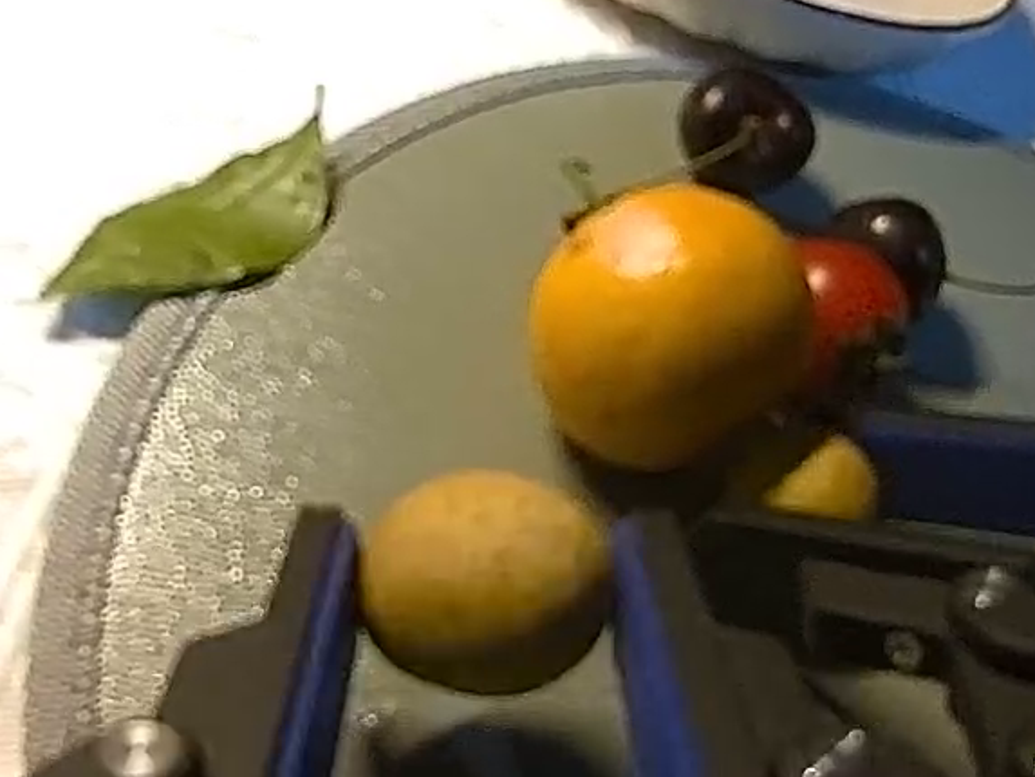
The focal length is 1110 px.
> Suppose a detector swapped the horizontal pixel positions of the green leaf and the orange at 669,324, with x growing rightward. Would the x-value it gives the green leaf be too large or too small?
Too large.
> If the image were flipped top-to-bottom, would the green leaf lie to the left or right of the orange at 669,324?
Left.
